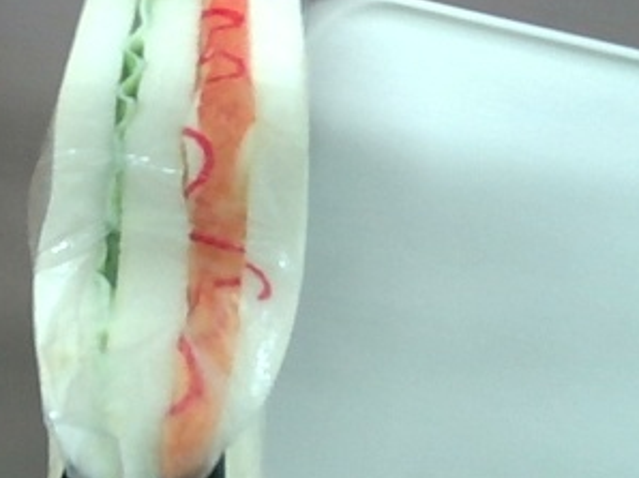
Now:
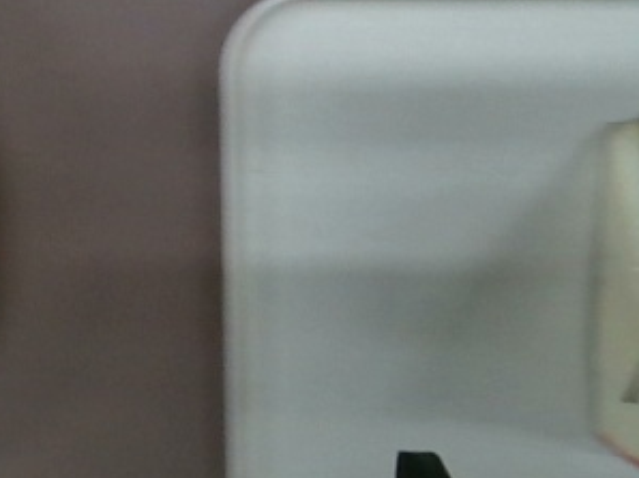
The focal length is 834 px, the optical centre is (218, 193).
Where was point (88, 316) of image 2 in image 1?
hidden
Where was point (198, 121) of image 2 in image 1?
hidden
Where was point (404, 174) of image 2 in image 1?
[448, 230]
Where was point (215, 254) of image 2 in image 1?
hidden
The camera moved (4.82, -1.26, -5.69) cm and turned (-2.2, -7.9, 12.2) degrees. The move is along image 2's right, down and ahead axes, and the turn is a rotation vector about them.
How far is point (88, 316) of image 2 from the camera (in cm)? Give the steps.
Same point in image 1: hidden, so can't triangulate
Depth by eye ~ 39.3 cm
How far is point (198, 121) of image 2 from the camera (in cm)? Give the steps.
Same point in image 1: hidden, so can't triangulate
Depth by eye ~ 35.8 cm
